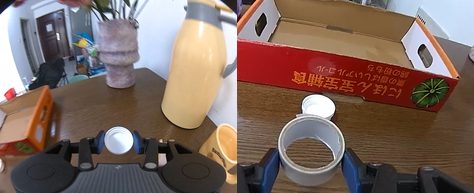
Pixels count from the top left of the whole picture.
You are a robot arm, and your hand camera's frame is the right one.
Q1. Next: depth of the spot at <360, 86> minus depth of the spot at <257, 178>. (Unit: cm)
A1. roughly 23.1 centimetres

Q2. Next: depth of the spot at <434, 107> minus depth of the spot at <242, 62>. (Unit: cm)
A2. roughly 8.1 centimetres

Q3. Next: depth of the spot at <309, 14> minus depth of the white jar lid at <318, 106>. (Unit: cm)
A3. roughly 18.3 centimetres

